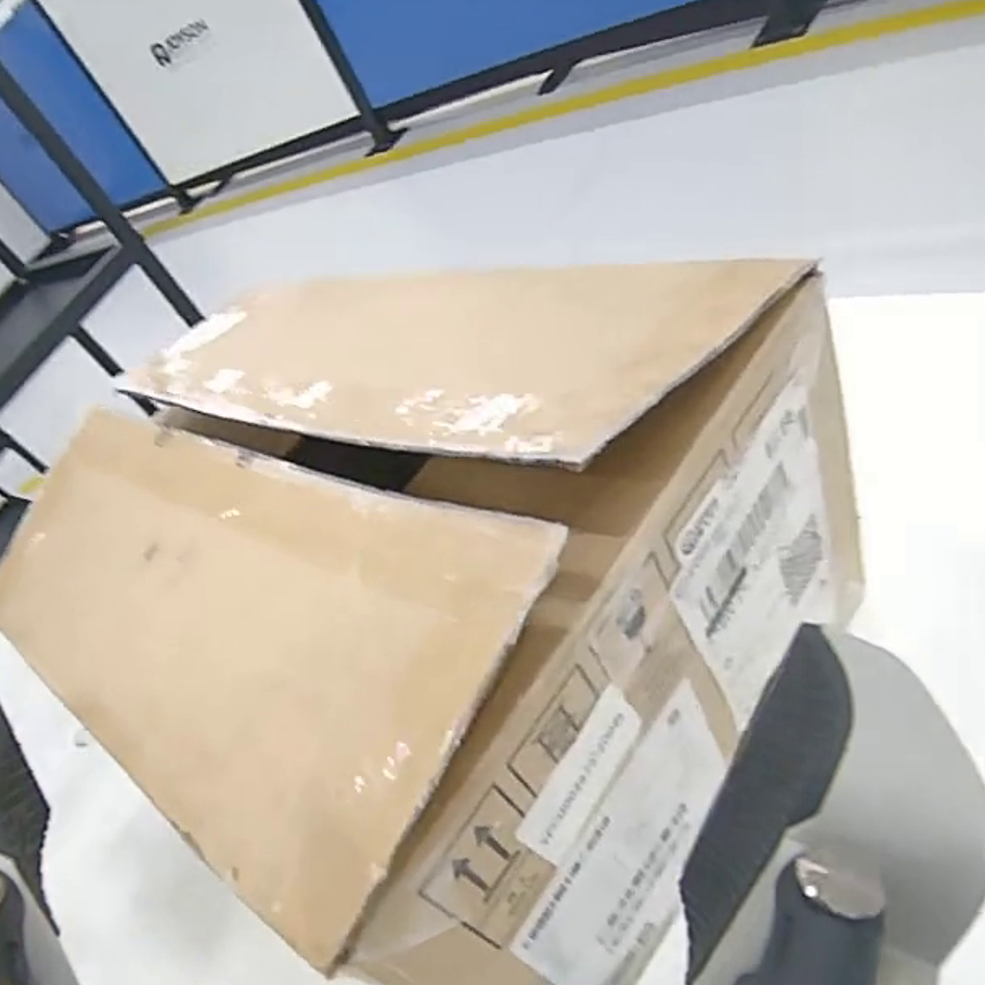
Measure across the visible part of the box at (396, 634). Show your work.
Actual size ≈ 23.1 cm
Endpoints: (243, 900), (609, 268)
Size in pixels = √((609 − 243)² + (900 − 268)²) = 730 px
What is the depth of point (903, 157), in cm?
148.6
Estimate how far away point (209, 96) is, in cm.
310.0
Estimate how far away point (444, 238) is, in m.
2.186
